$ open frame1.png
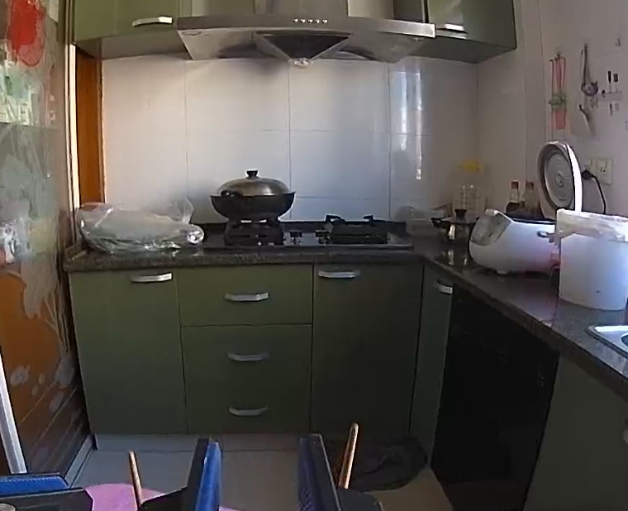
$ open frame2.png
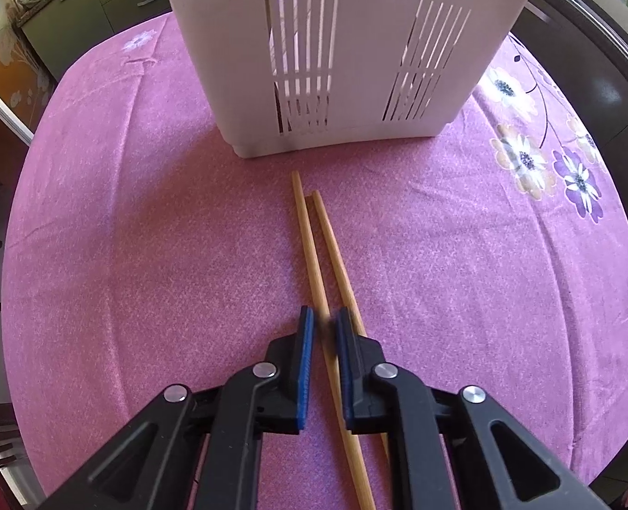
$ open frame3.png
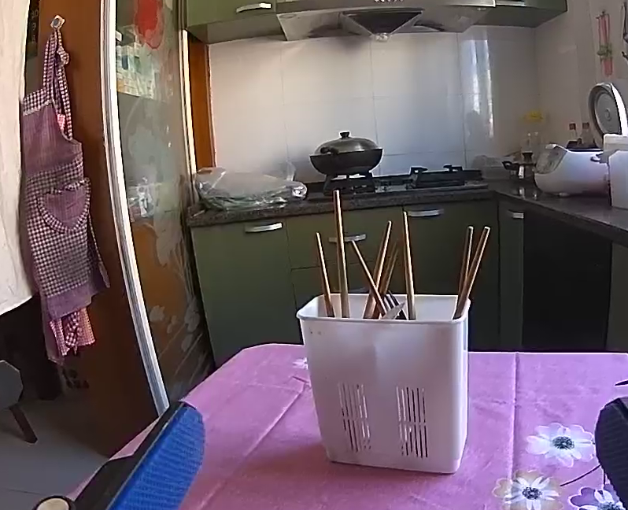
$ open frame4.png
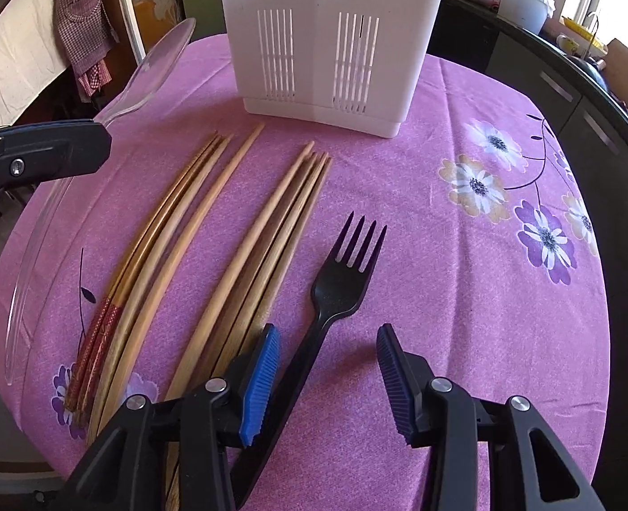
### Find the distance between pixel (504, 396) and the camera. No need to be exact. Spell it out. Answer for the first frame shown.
Four feet

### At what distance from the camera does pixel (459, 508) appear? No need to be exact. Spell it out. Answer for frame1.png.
Five feet

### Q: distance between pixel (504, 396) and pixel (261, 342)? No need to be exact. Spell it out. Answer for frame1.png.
Three feet

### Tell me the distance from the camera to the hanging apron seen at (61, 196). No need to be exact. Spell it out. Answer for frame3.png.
Four feet

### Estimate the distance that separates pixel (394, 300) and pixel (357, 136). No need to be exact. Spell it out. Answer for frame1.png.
Three feet

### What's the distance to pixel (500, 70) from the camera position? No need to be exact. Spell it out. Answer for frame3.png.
Seven feet

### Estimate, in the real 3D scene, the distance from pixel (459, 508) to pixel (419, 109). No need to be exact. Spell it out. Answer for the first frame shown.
Six feet

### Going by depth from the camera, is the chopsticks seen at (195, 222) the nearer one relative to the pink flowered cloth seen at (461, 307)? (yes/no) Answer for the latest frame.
No

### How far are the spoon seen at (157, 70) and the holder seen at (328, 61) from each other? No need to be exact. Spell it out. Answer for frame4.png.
One foot

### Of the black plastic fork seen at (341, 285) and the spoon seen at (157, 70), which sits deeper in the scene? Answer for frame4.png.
The spoon

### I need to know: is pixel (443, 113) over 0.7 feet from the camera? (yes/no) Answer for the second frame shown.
No

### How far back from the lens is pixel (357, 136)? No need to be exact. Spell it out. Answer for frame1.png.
Seven feet

